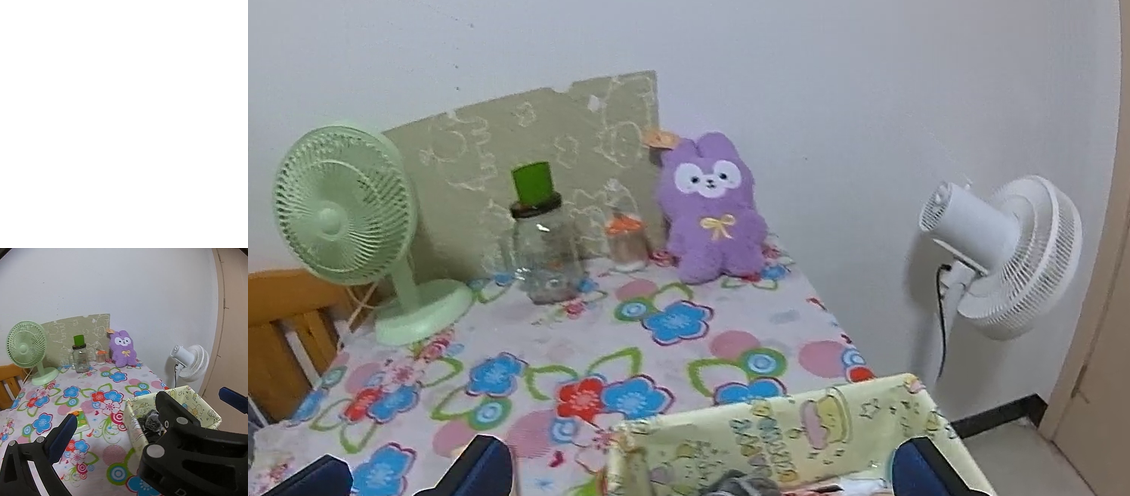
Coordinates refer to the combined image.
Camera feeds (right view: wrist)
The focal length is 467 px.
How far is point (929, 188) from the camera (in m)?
0.77
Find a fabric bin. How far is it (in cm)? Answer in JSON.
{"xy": [765, 417], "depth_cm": 27.5}
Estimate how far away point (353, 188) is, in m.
0.42
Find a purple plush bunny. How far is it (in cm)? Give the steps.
Location: (713, 205)
Edges: (667, 217), (755, 202)
Size in pixels = sqrt((755 - 667)**2 + (217 - 202)**2) = 89 px
Real size ~ 12.5 cm
Distance = focal length * real size / size in pixels = 467 * 12.5 / 89 = 65.6 cm
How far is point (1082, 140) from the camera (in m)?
0.74
